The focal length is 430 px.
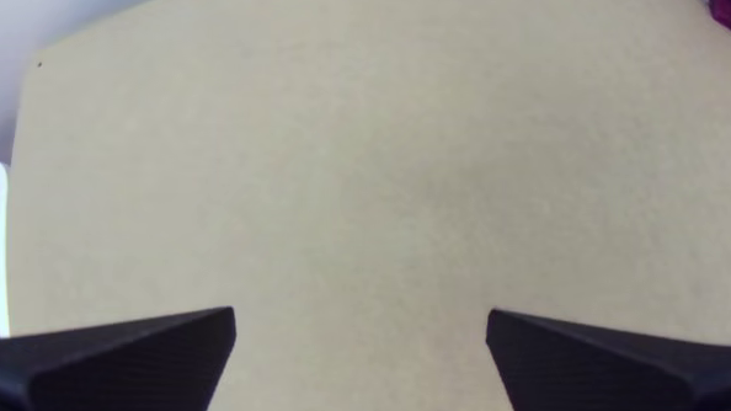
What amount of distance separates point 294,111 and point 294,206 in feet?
0.28

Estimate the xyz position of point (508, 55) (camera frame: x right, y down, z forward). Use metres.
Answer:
(0.136, -0.142, 0.369)

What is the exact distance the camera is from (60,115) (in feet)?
1.15

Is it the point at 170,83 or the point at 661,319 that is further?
the point at 170,83

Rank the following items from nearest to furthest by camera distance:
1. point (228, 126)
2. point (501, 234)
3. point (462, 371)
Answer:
point (462, 371) → point (501, 234) → point (228, 126)

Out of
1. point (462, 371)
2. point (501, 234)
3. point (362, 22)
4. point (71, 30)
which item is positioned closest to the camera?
point (462, 371)

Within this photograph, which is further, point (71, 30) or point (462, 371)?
point (71, 30)

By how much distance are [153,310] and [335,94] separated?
9.01 inches

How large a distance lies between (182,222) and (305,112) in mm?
134

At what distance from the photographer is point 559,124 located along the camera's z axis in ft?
1.12

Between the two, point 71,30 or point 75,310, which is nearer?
point 75,310

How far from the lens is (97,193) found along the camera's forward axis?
0.32 m

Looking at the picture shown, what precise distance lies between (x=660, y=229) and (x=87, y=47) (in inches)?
24.08

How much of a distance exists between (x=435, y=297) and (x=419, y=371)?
5.3 cm

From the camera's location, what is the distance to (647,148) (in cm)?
33.6

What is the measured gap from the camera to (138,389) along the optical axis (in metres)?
0.06

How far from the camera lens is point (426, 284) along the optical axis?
29.4 cm

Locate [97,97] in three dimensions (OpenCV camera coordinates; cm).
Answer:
(-26.8, -10.9, 35.6)

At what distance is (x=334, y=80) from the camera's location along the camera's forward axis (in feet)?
1.17

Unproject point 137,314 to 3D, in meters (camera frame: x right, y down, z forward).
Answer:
(-0.174, 0.083, 0.283)

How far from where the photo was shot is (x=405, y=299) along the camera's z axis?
11.41 inches

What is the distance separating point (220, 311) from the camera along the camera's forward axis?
3.78 inches

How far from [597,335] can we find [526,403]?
0.089ft
